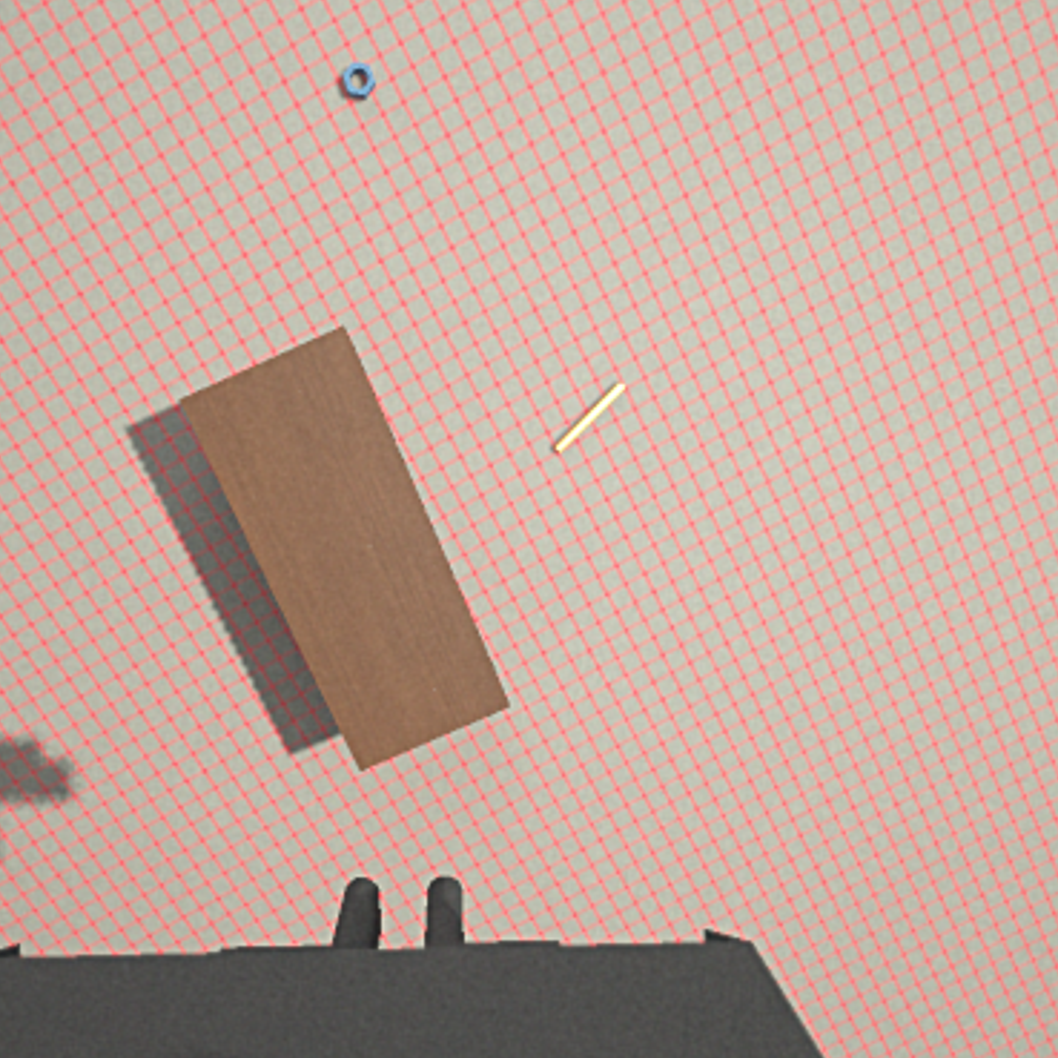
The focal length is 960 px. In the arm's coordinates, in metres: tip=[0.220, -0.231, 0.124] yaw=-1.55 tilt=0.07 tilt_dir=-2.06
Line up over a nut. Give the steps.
Nut: pixel (359, 70)
Spot straight below the gripper: (399, 640)
Error right in the image ≈ -0.007 m
Error up in the image ≈ 0.187 m
Image right, in the arm's axes = (cos(yaw), sin(yaw)) = (cos(-1.55), sin(-1.55)) = (0.021, -1.000)
Image up, in the arm's axes = (-sin(yaw), cos(yaw)) = (1.000, 0.021)
Move = error right · image right + error up · image up = -0.007 · (0.021, -1.000) + 0.187 · (1.000, 0.021) = (0.187, 0.011) m
Goal = tip + move = (0.220, -0.231) + (0.187, 0.011) = (0.407, -0.220) m
Length of the move = √(0.187² + 0.011²) = 0.187 m
Already lined up (within 0.02 m)? 0.187 ≥ 0.02, so no
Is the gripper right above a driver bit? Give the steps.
Driver bit: pixel (589, 417)
Spot straight below the gripper: (399, 640)
Error right in the image ≈ 0.072 m
Error up in the image ≈ 0.071 m
Image right, in the arm's axes = (cos(yaw), sin(yaw)) = (cos(-1.55), sin(-1.55)) = (0.021, -1.000)
Image up, in the arm's axes = (-sin(yaw), cos(yaw)) = (1.000, 0.021)
Move = error right · image right + error up · image up = 0.072 · (0.021, -1.000) + 0.071 · (1.000, 0.021) = (0.073, -0.071) m
Goal = tip + move = (0.220, -0.231) + (0.073, -0.071) = (0.293, -0.302) m
Length of the move = √(0.073² + (-0.071)²) = 0.102 m
Lined up (within 0.02 m)? 0.102 ≥ 0.02, so no
